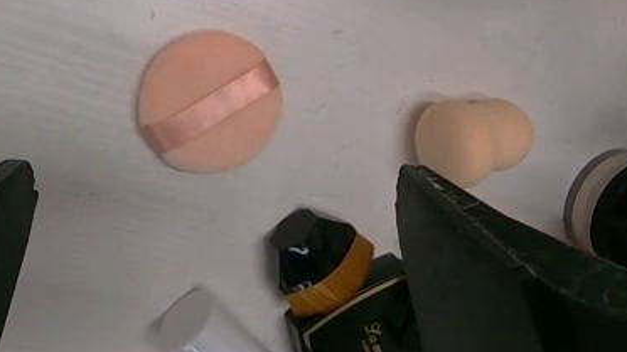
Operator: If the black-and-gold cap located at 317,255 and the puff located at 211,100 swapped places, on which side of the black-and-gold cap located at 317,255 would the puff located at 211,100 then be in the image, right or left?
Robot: right
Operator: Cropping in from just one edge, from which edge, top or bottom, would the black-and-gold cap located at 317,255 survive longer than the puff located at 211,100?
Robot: top
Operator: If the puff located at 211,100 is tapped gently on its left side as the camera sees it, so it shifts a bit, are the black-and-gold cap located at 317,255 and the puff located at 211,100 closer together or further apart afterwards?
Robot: closer together
